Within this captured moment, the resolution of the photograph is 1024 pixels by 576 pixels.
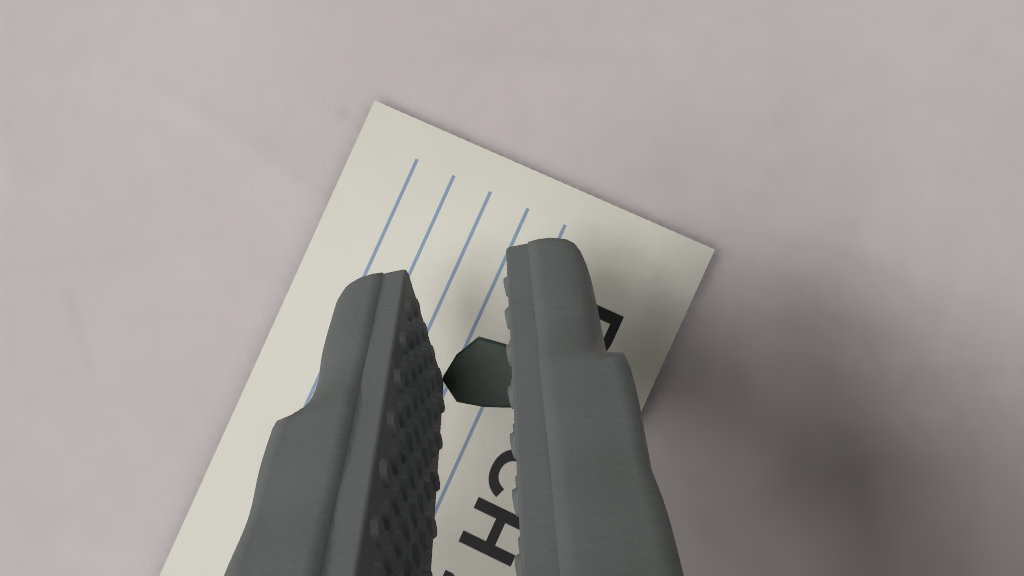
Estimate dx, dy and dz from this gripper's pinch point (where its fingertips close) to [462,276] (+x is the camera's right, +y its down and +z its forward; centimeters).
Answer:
(-0.4, 0.1, 3.1)

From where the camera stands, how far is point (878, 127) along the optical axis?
0.568 feet

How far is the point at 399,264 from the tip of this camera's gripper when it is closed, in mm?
36

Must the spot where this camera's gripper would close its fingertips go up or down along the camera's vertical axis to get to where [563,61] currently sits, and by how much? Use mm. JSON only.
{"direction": "up", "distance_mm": 43}

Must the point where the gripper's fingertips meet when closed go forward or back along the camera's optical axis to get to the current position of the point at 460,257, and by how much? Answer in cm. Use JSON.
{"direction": "forward", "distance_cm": 3.1}

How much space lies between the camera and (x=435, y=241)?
0.583 ft

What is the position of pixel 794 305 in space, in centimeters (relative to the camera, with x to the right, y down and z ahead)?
(5.6, 0.4, 17.3)

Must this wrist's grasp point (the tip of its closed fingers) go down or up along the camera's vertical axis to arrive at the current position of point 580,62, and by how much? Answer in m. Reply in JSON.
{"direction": "up", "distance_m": 0.043}

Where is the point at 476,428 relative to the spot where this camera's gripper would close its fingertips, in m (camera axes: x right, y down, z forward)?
(-0.001, 0.032, 0.029)

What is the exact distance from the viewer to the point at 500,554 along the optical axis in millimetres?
174

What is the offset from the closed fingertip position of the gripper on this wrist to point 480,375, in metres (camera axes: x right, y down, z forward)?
(0.001, 0.017, -0.010)

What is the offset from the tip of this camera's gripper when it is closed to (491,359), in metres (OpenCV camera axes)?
(0.003, 0.015, -0.010)

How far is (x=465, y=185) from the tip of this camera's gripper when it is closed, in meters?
0.036

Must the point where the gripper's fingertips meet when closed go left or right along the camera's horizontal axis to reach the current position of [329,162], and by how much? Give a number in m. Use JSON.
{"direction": "left", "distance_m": 0.032}

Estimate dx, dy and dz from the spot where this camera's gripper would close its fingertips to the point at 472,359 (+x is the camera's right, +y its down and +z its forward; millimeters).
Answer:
(0, 15, -10)

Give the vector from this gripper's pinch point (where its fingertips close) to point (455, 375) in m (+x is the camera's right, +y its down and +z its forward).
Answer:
(-0.003, 0.017, -0.010)

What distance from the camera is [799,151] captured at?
0.174 metres
